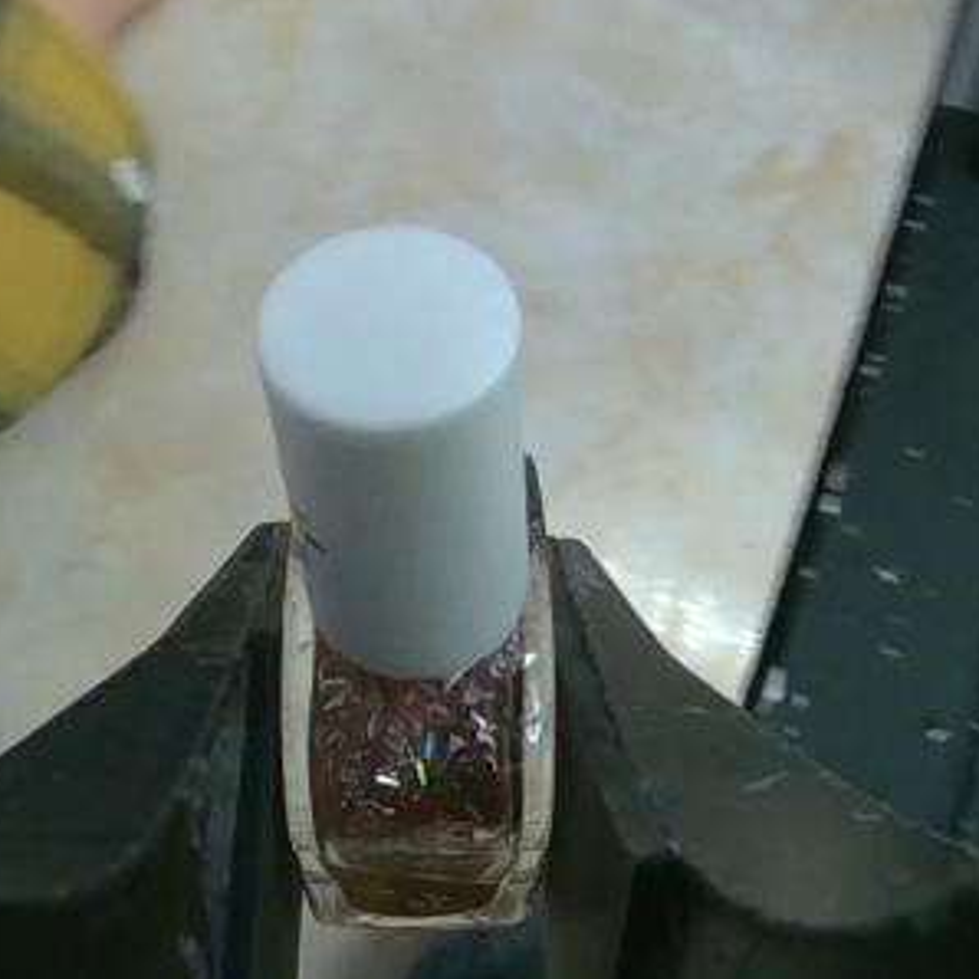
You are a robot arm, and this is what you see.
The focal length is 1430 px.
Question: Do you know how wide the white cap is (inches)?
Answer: 0.6 in.

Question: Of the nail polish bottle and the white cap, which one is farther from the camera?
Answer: The nail polish bottle.

